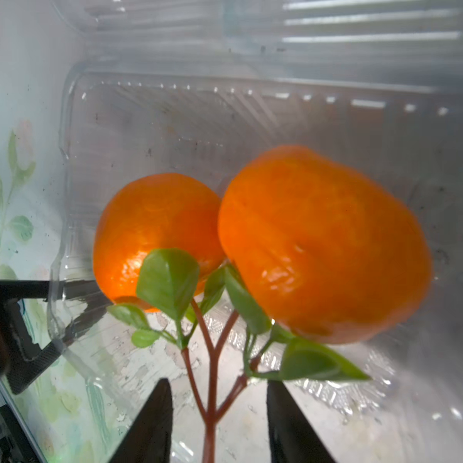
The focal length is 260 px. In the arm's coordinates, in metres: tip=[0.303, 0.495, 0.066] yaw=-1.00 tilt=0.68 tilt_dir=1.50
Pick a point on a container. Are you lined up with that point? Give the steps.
Container: pixel (449, 116)
Spot straight below the gripper: (263, 338)
Gap right in the picture ≈ 0.067 m
Gap up in the picture ≈ 0.091 m
Picture right, in the arm's axes = (cos(yaw), sin(yaw)) = (cos(-1.00), sin(-1.00)) = (0.540, -0.841)
Picture up, in the arm's axes = (-sin(yaw), cos(yaw)) = (0.841, 0.540)
Move = gap right × picture right + gap up × picture up = 0.067 × (0.540, -0.841) + 0.091 × (0.841, 0.540) = (0.113, -0.007) m
New position = tip + move = (0.303, 0.495) + (0.113, -0.007) = (0.416, 0.488) m
Length of the move = √(0.113² + (-0.007)²) = 0.113 m
Lined up (within 0.02 m)? 0.113 ≥ 0.02, so no
